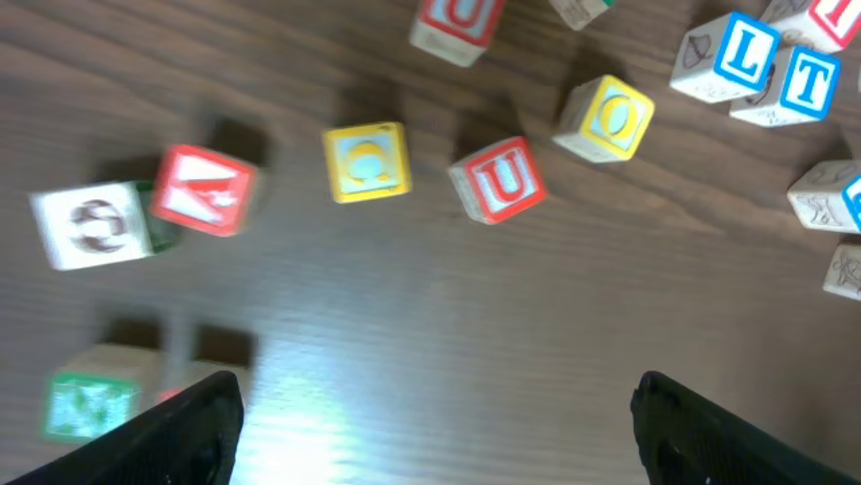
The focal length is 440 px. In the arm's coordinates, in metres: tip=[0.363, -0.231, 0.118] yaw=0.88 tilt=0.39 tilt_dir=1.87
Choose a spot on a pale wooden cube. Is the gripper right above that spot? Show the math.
Pale wooden cube: at (728, 51)
Spot straight below the gripper: (376, 277)
Gap right in the picture ≈ 0.161 m
Gap up in the picture ≈ 0.108 m
Picture right, in the arm's axes = (cos(yaw), sin(yaw)) = (cos(0.88), sin(0.88)) = (0.637, 0.771)
Picture up, in the arm's axes = (-sin(yaw), cos(yaw)) = (-0.771, 0.637)
Move = gap right * picture right + gap up * picture up = 0.161 * (0.637, 0.771) + 0.108 * (-0.771, 0.637) = (0.019, 0.193) m
Target = tip + move = (0.363, -0.231) + (0.019, 0.193) = (0.382, -0.038) m
Distance to move = sqrt(0.019^2 + 0.193^2) = 0.194 m
Lined up (within 0.02 m)? 0.194 >= 0.02, so no
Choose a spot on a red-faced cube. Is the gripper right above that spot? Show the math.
Red-faced cube: at (501, 187)
Spot straight below the gripper: (376, 277)
Gap right in the picture ≈ 0.052 m
Gap up in the picture ≈ 0.044 m
Picture right, in the arm's axes = (cos(yaw), sin(yaw)) = (cos(0.88), sin(0.88)) = (0.637, 0.771)
Picture up, in the arm's axes = (-sin(yaw), cos(yaw)) = (-0.771, 0.637)
Move = gap right * picture right + gap up * picture up = 0.052 * (0.637, 0.771) + 0.044 * (-0.771, 0.637) = (-0.001, 0.068) m
Target = tip + move = (0.363, -0.231) + (-0.001, 0.068) = (0.362, -0.163) m
Distance to move = sqrt((-0.001)^2 + 0.068^2) = 0.068 m
Lined up (within 0.02 m)? 0.068 >= 0.02, so no
